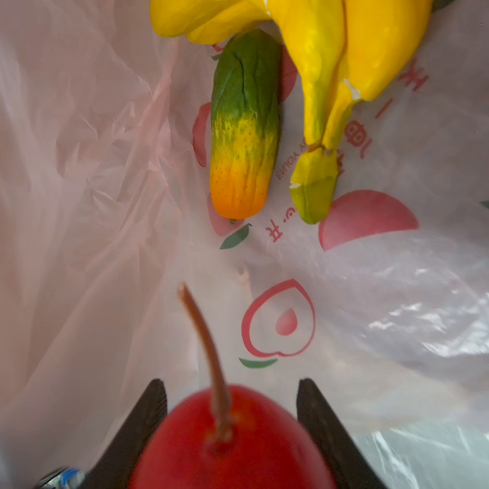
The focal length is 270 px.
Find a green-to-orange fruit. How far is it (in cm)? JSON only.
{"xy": [243, 116], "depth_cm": 18.2}
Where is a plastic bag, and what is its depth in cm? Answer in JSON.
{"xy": [477, 318], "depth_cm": 13.0}
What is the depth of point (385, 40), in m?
0.115
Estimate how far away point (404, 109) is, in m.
0.145
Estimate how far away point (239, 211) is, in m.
0.202
